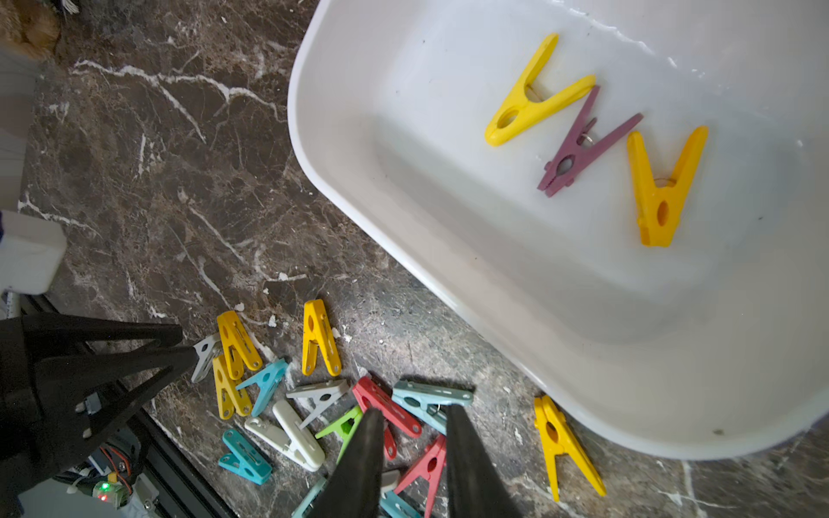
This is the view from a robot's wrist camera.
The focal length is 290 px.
What's the distance between the gripper's fingertips and the orange-yellow clothespin at pixel (519, 114)?
6 inches.
At what distance from the camera does the yellow clothespin at pixel (660, 203) appear?
6 inches.
sideways offset the purple clothespin at pixel (580, 155) vs gripper
3 inches to the right.
how far in front of the tool tip is the purple clothespin at pixel (580, 155), along the approach
4 inches.
